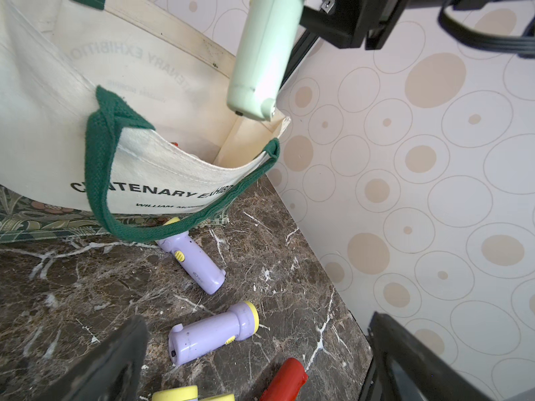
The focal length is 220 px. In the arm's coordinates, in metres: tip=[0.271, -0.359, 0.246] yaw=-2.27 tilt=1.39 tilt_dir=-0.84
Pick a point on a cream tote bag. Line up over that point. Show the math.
Cream tote bag: pixel (99, 137)
Going straight down, the gripper lands: below the picture
Gap right in the picture ≈ -0.100 m
Gap up in the picture ≈ 0.088 m
Picture right, in the arm's axes = (cos(yaw), sin(yaw)) = (cos(-2.27), sin(-2.27)) = (-0.644, -0.765)
Picture up, in the arm's axes = (-sin(yaw), cos(yaw)) = (0.765, -0.644)
Move = gap right × picture right + gap up × picture up = -0.100 × (-0.644, -0.765) + 0.088 × (0.765, -0.644) = (0.132, 0.020) m
Target = tip + move = (0.271, -0.359) + (0.132, 0.020) = (0.403, -0.339) m
Distance to move = √(0.132² + 0.020²) = 0.134 m
Already lined up (within 0.02 m)? 0.134 ≥ 0.02, so no
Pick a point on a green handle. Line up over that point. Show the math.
Green handle: pixel (114, 116)
Going straight down, the gripper lands: below the picture
Gap right in the picture ≈ -0.098 m
Gap up in the picture ≈ 0.093 m
Picture right, in the arm's axes = (cos(yaw), sin(yaw)) = (cos(-2.27), sin(-2.27)) = (-0.644, -0.765)
Picture up, in the arm's axes = (-sin(yaw), cos(yaw)) = (0.765, -0.644)
Move = gap right × picture right + gap up × picture up = -0.098 × (-0.644, -0.765) + 0.093 × (0.765, -0.644) = (0.134, 0.015) m
Target = tip + move = (0.271, -0.359) + (0.134, 0.015) = (0.405, -0.344) m
Distance to move = √(0.134² + 0.015²) = 0.135 m
Already lined up (within 0.02 m)? 0.135 ≥ 0.02, so no
